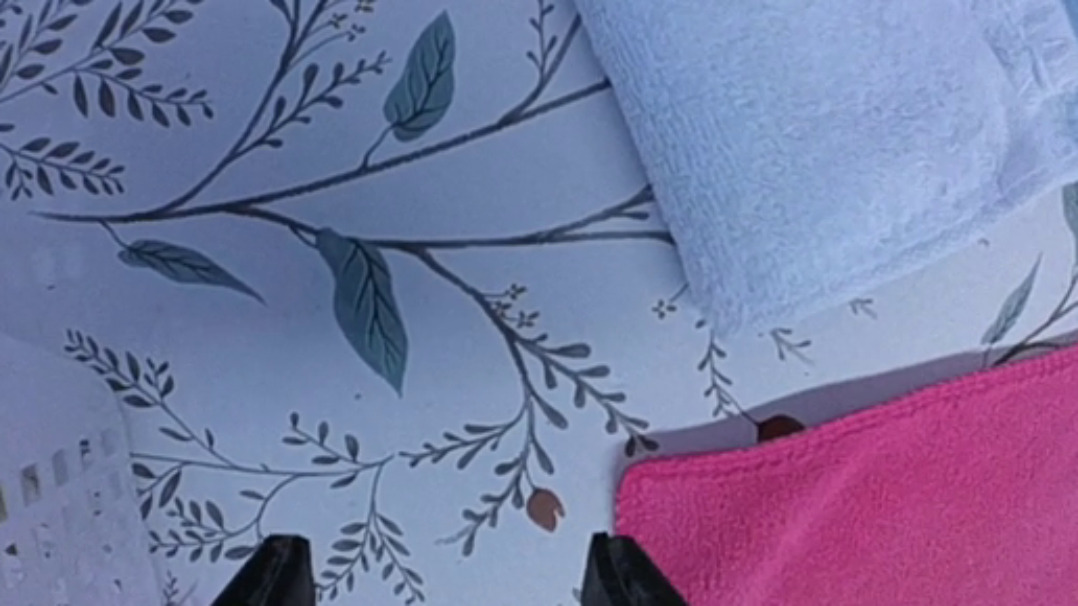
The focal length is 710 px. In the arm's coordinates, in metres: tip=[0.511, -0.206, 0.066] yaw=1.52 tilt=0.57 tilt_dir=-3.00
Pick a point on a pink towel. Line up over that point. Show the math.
Pink towel: at (901, 561)
Spot straight below the gripper: (483, 467)
Offset right in the image ≈ 0.106 m
Offset up in the image ≈ -0.032 m
Image right, in the arm's axes = (cos(yaw), sin(yaw)) = (cos(1.52), sin(1.52)) = (0.051, 0.999)
Image up, in the arm's axes = (-sin(yaw), cos(yaw)) = (-0.999, 0.051)
Move = offset right * image right + offset up * image up = 0.106 * (0.051, 0.999) + (-0.032) * (-0.999, 0.051) = (0.037, 0.104) m
Target = tip + move = (0.511, -0.206) + (0.037, 0.104) = (0.548, -0.102) m
Distance to move = sqrt(0.037^2 + 0.104^2) = 0.110 m
Already lined up (within 0.02 m)? 0.110 >= 0.02, so no
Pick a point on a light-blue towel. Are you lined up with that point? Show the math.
Light-blue towel: at (832, 30)
Spot straight below the gripper: (483, 467)
Offset right in the image ≈ 0.075 m
Offset up in the image ≈ 0.091 m
Image right, in the arm's axes = (cos(yaw), sin(yaw)) = (cos(1.52), sin(1.52)) = (0.051, 0.999)
Image up, in the arm's axes = (-sin(yaw), cos(yaw)) = (-0.999, 0.051)
Move = offset right * image right + offset up * image up = 0.075 * (0.051, 0.999) + 0.091 * (-0.999, 0.051) = (-0.087, 0.080) m
Target = tip + move = (0.511, -0.206) + (-0.087, 0.080) = (0.424, -0.126) m
Distance to move = sqrt((-0.087)^2 + 0.080^2) = 0.118 m
Lined up (within 0.02 m)? 0.118 >= 0.02, so no
